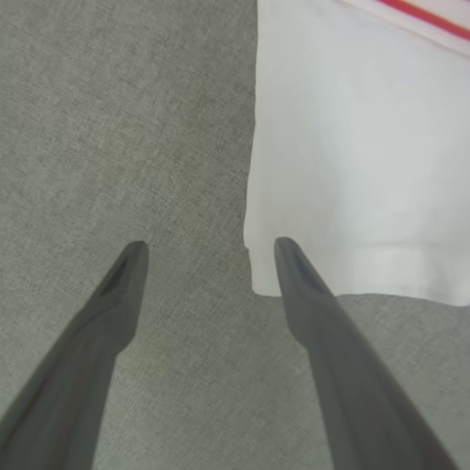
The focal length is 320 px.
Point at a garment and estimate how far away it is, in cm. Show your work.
Pixel: (427, 164)
Edge pixels: (440, 301), (454, 32)
Apparent size = sqrt((454 - 440)**2 + (301 - 32)**2) = 269 px
Real size ~ 10.7 cm
Distance = focal length * real size / apparent size = 320 * 10.7 / 269 = 12.7 cm
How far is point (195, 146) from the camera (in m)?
0.139
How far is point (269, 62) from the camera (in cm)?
12.8
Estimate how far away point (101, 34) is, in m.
0.139
